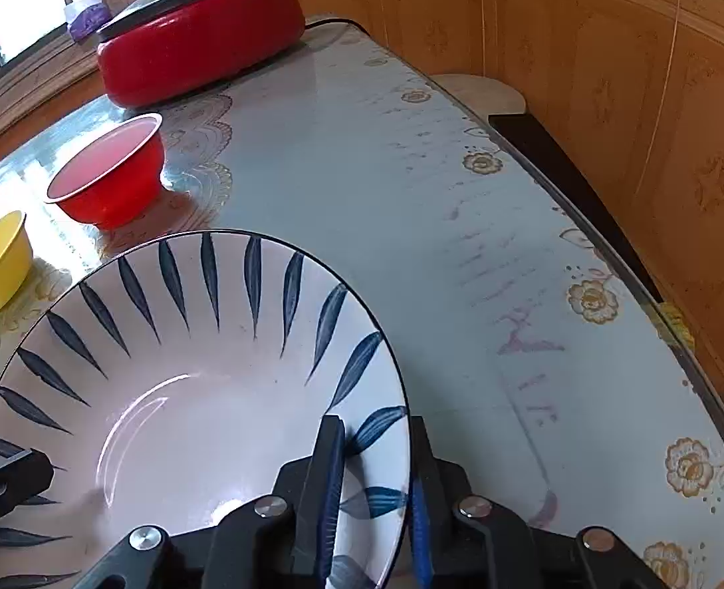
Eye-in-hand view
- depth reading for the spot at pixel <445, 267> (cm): 20.6
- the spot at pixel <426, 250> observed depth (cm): 21.6
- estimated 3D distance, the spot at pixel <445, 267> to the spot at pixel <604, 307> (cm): 8.4
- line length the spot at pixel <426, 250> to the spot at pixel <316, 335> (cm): 9.7
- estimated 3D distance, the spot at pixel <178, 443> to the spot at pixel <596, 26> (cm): 120.3
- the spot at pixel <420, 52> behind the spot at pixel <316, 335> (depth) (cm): 121.8
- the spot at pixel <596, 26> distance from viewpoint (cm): 77.1
